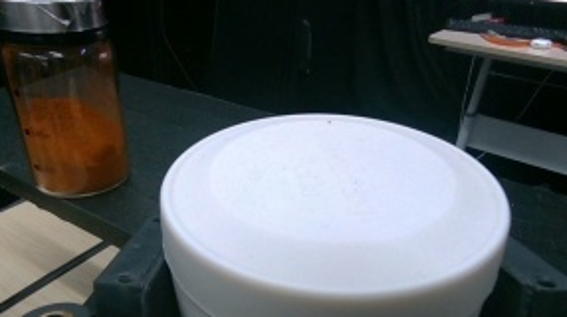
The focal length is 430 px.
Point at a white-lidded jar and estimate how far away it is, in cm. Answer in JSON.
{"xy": [332, 260], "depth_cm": 6.0}
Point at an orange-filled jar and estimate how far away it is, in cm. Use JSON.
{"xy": [56, 92], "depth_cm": 21.5}
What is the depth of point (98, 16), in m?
0.21
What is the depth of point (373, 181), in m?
0.07
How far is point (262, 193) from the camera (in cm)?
7.2
